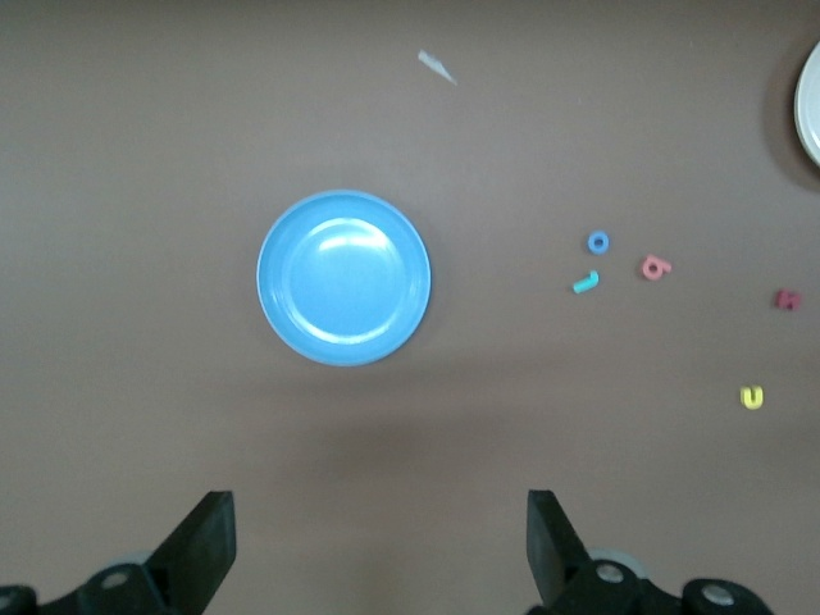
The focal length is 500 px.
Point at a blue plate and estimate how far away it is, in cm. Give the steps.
Position in the image: (342, 269)
Edges: (344, 191), (344, 364)
Apparent span = 364 − 191 = 173 px
Real span ≈ 19.9 cm
Distance = focal length × real span / apparent span = 500 × 19.9 / 173 = 57.5 cm
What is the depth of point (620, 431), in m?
0.619
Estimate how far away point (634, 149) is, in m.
0.580
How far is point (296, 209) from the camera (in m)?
0.558
